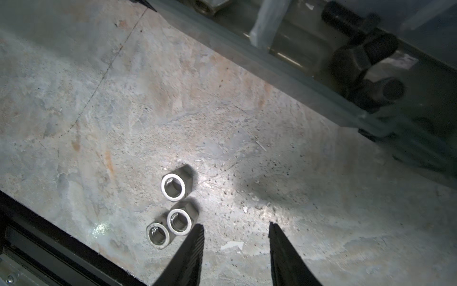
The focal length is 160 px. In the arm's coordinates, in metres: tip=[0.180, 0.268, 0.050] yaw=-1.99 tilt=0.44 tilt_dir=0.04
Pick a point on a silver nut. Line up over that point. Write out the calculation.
Silver nut: pixel (183, 215)
Where the gripper would land: (242, 198)
Gap right in the image ≈ -0.052 m
Gap up in the image ≈ -0.014 m
Image right, in the arm's axes = (cos(yaw), sin(yaw)) = (cos(-1.99), sin(-1.99)) = (-0.407, -0.913)
Image up, in the arm's axes = (-sin(yaw), cos(yaw)) = (0.913, -0.407)
Move = gap right × image right + gap up × image up = -0.052 × (-0.407, -0.913) + (-0.014) × (0.913, -0.407) = (0.008, 0.053) m
Target = tip + move = (0.180, 0.268) + (0.008, 0.053) = (0.188, 0.321) m
Distance to move = √(0.008² + 0.053²) = 0.054 m
Lined up to begin with (within 0.02 m)? 0.054 ≥ 0.02, so no
